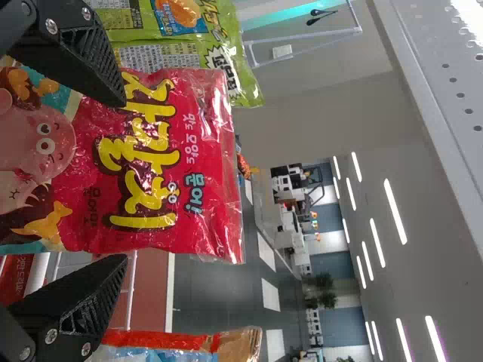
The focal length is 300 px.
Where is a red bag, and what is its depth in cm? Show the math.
Pixel: (148, 180)
Edges: (65, 170), (236, 165)
Size in the image = √((236 - 65)² + (170 - 165)²) = 171 px
True size ≈ 12.6 cm
Depth = focal length × true size / size in the image = 300 × 12.6 / 171 = 22.1 cm
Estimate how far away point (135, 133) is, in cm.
20.7
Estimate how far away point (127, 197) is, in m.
0.200
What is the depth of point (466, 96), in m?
0.228
